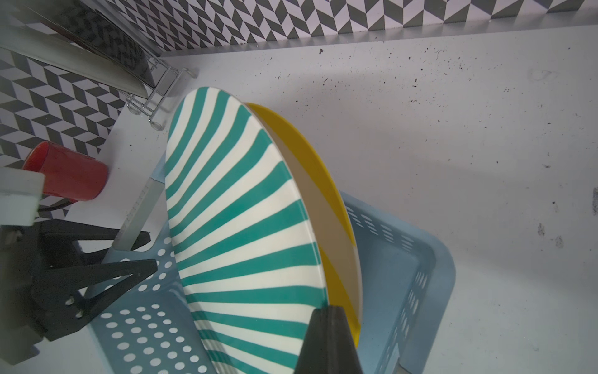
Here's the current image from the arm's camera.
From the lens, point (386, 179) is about 9.1 inches away.
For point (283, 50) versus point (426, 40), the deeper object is point (283, 50).
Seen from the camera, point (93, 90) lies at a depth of 19.4 inches.
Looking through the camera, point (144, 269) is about 8.7 inches away.
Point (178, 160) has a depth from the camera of 7.6 inches.
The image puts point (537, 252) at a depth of 6.6 inches.
